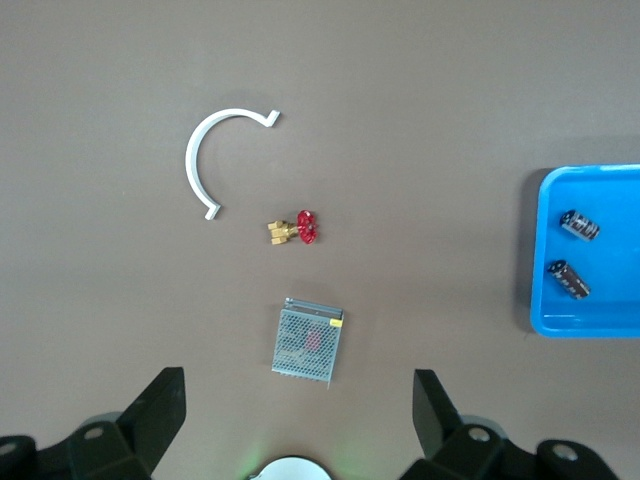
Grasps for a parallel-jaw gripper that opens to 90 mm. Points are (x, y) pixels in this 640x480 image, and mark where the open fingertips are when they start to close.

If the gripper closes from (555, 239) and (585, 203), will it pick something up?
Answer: Yes

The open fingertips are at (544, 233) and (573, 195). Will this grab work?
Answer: No

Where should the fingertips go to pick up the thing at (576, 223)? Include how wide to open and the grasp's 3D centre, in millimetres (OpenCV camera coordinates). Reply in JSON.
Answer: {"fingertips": [[566, 238], [586, 212]], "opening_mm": 49, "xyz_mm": [390, -29, 592]}

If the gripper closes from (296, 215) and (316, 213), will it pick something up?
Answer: Yes

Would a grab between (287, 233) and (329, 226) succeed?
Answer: Yes

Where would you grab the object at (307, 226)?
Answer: [[294, 229], [321, 222]]

